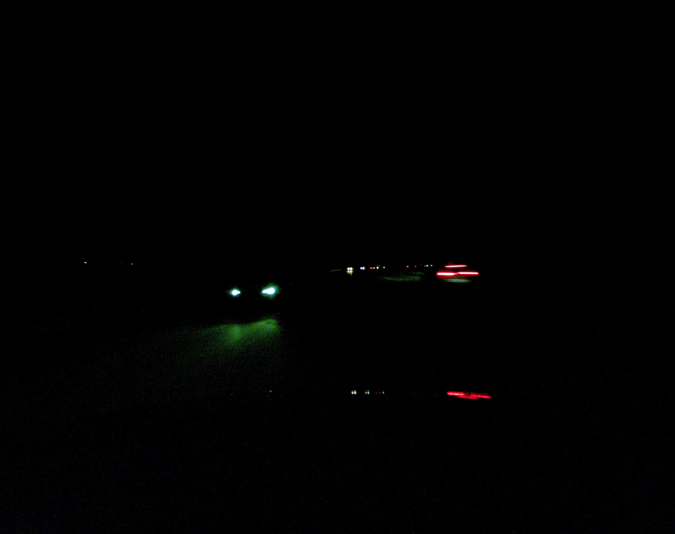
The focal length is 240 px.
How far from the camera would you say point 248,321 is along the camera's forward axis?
303 inches

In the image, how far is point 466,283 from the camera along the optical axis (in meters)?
11.9

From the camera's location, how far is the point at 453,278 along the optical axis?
1236cm

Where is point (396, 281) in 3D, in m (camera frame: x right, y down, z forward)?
(5.01, 1.01, 20.49)

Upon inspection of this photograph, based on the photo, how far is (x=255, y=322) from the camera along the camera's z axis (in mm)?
7445

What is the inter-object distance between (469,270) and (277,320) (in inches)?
386

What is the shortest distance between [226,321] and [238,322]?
45 cm

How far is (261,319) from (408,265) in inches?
1130

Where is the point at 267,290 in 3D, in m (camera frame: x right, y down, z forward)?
(-2.79, 0.81, 9.25)

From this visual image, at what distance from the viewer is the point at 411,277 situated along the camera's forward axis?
2554cm

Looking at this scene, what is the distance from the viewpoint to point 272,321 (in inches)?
293

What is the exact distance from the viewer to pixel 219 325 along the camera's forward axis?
7216 millimetres

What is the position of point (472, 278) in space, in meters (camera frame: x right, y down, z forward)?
(6.70, 0.46, 11.87)

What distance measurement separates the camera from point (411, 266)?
3345 cm

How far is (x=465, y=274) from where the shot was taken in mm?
11902
